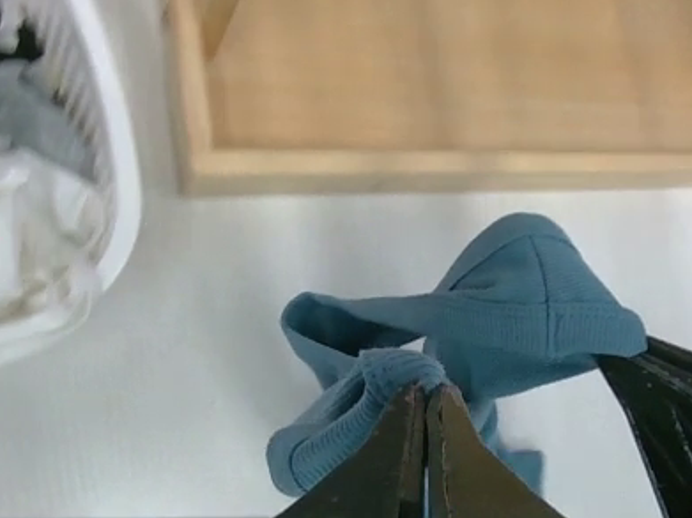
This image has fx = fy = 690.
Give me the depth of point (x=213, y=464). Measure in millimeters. approx. 437 millimeters
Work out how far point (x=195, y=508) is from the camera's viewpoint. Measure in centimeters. approx. 42.8 centimeters
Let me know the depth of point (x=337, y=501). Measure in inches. approx. 3.3 inches
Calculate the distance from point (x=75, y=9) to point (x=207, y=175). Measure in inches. approx. 4.2 inches
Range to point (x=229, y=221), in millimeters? approx. 471 millimeters
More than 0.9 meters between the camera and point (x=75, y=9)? no
